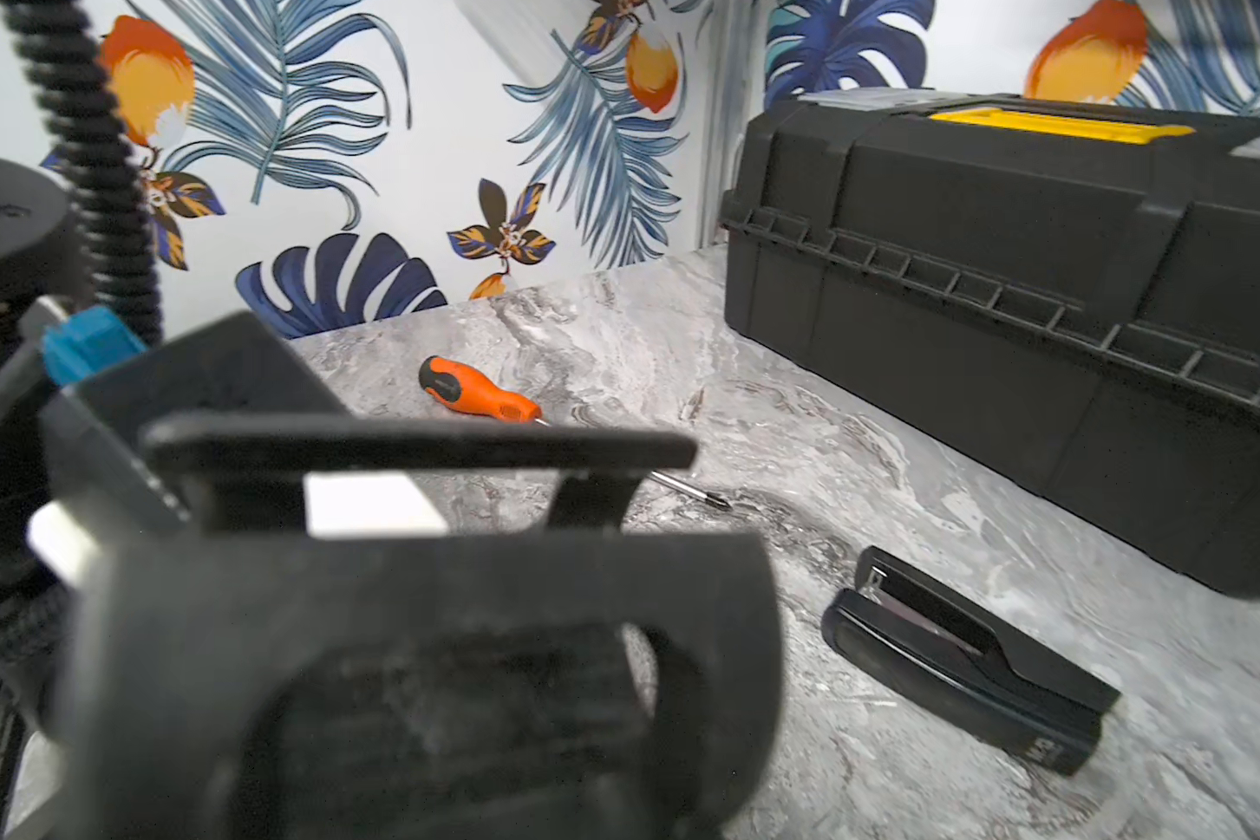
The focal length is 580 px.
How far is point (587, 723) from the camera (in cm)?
6.3
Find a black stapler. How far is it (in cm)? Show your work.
Pixel: (946, 654)
Opposite edges: (938, 715), (998, 617)
Span in the image = √((998 - 938)² + (715 - 617)²) = 115 px
True span ≈ 4.8 cm
Distance = focal length · true span / span in the image = 580 · 4.8 / 115 = 24.2 cm
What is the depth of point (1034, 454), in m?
0.357
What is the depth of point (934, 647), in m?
0.248
